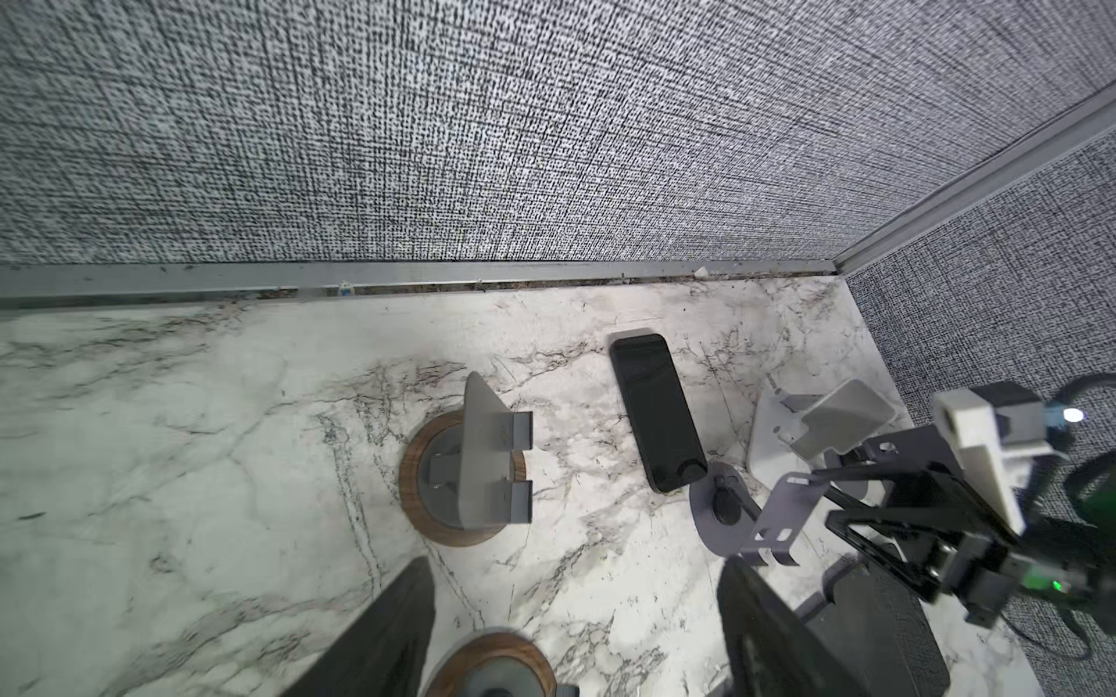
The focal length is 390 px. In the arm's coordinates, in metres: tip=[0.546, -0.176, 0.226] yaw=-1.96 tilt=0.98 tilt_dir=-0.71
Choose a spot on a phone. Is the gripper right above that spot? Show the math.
Phone: pixel (672, 456)
Where the gripper would land: (436, 564)
Error right in the picture ~ 0.208 m
Error up in the picture ~ 0.086 m
Picture right, in the arm's axes = (cos(yaw), sin(yaw)) = (cos(-1.96), sin(-1.96)) = (-0.379, -0.925)
Picture up, in the arm's axes = (-sin(yaw), cos(yaw)) = (0.925, -0.379)
Move = error right * picture right + error up * picture up = 0.208 * (-0.379, -0.925) + 0.086 * (0.925, -0.379) = (0.001, -0.225) m
Goal = tip + move = (0.546, -0.176) + (0.001, -0.225) = (0.547, -0.401) m
Distance to move = sqrt(0.001**2 + (-0.225)**2) = 0.225 m
Lined up (within 0.02 m)? 0.225 >= 0.02, so no
